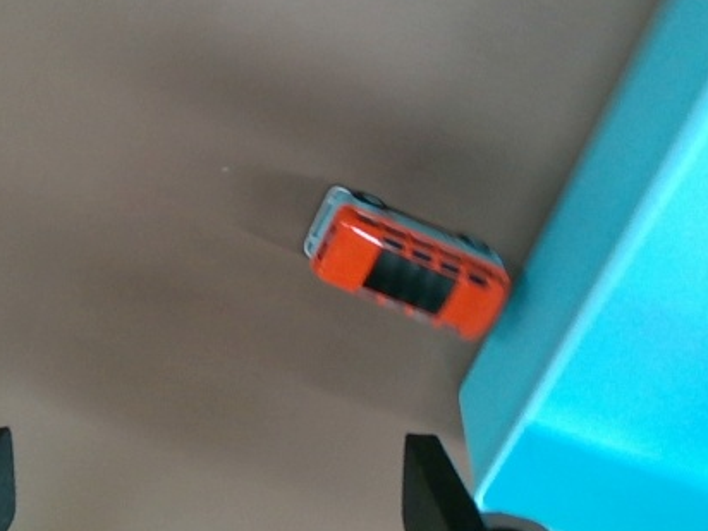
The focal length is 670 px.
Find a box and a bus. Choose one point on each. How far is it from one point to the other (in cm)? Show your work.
Box: pixel (667, 308), depth ~ 43.0 cm
Bus: pixel (409, 277), depth ~ 38.1 cm
Offset in the image plane ~ 18.2 cm
Depth offset = 43.0 - 38.1 = 4.9 cm
Total distance = sqrt(offset in the image plane**2 + depth offset**2) = sqrt(18.2**2 + 4.9**2) = 18.8 cm
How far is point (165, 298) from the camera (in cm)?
45.6
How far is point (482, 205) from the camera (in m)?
0.420
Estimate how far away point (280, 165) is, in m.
0.420
